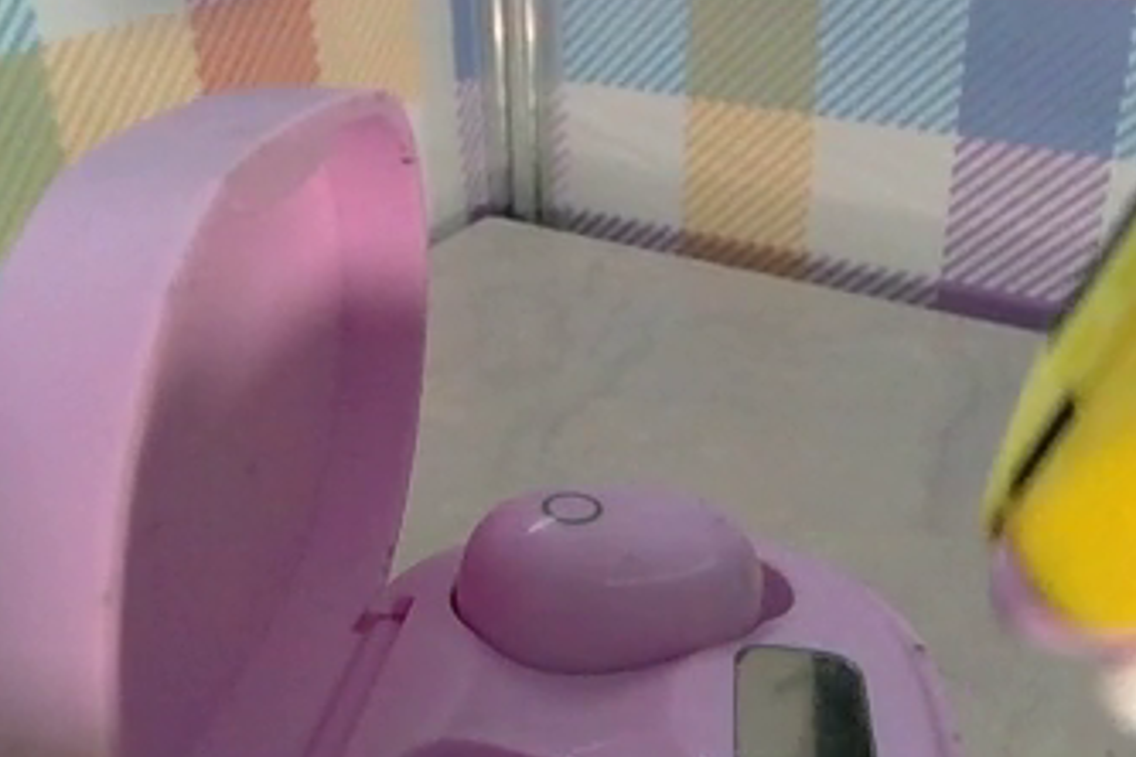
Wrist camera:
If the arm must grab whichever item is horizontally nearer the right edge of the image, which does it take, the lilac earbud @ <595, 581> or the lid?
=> The lilac earbud.
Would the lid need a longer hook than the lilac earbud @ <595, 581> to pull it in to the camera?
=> No.
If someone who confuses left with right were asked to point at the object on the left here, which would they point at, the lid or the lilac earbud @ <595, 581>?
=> The lilac earbud.
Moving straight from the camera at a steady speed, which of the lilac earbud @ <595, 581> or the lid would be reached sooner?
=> The lid.
